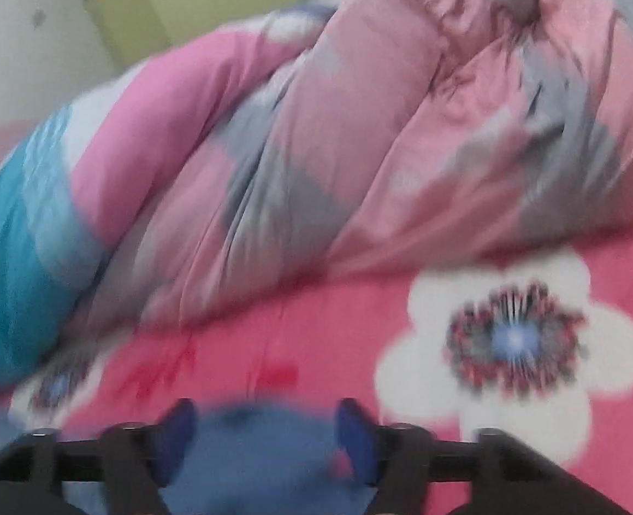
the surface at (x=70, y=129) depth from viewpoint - 492 mm
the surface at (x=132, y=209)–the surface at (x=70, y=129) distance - 175 mm
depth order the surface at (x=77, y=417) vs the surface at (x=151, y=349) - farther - the surface at (x=151, y=349)
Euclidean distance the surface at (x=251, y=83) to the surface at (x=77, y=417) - 476 mm
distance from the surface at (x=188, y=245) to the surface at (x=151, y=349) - 151 mm
